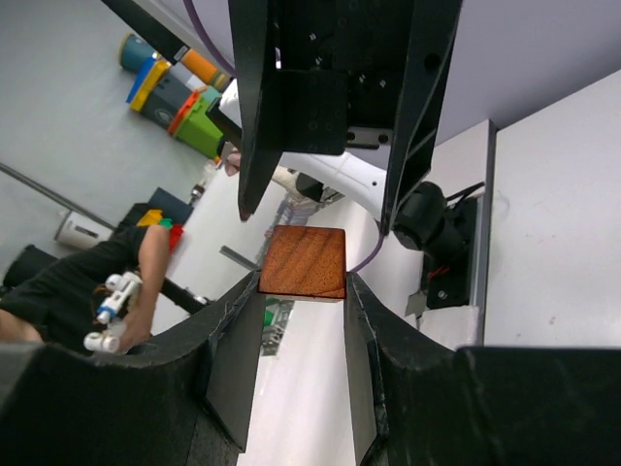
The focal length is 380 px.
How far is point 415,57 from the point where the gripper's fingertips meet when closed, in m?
0.11

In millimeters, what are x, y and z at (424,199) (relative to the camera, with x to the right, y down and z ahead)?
(149, -44, 532)

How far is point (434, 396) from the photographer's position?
41 millimetres

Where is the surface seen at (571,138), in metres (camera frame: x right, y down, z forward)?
(0.375, -0.137, 0.559)

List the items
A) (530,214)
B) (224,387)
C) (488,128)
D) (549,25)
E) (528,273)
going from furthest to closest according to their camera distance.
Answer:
(488,128) > (549,25) > (530,214) > (528,273) > (224,387)

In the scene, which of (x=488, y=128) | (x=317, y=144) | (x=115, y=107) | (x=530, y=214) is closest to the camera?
(x=317, y=144)

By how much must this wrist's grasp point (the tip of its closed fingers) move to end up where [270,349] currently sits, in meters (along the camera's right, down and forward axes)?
(-0.112, 0.270, 0.778)

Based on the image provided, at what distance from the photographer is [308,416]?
67.5 cm

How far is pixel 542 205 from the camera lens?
53.1 centimetres

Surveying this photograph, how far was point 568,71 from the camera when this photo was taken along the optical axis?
2.029 feet

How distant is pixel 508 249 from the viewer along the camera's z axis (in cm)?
53.6

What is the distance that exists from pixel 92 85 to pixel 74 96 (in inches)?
5.98

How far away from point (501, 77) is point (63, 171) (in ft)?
8.87

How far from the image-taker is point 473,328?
50.3cm

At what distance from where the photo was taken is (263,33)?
6.96 inches

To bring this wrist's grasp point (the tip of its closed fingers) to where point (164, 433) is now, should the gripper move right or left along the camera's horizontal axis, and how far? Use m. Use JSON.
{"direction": "left", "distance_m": 0.019}

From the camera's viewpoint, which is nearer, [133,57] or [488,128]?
[488,128]

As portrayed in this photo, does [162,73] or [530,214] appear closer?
[530,214]

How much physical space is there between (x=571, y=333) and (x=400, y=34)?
38.1 centimetres

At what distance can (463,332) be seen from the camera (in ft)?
1.67

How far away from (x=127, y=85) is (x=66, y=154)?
0.69 meters

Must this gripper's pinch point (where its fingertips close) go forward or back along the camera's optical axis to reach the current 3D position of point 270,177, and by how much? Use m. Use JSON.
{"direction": "forward", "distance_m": 0.054}

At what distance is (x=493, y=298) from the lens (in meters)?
0.51

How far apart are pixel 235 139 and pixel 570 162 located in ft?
1.58

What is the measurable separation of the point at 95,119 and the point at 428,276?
110.26 inches

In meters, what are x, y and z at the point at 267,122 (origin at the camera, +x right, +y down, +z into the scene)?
(-0.026, -0.054, 0.191)
